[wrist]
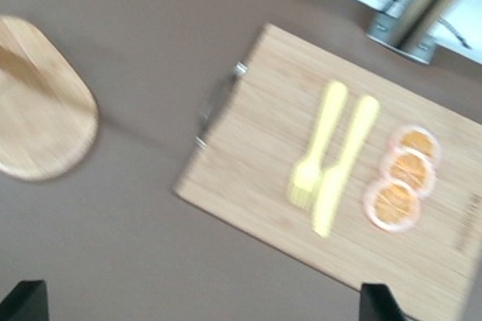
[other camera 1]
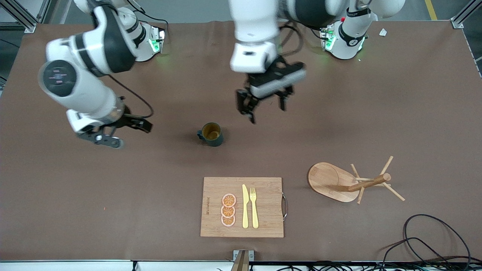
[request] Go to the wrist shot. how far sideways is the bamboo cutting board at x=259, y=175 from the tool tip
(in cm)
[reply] Something like 3.6 cm to the right.
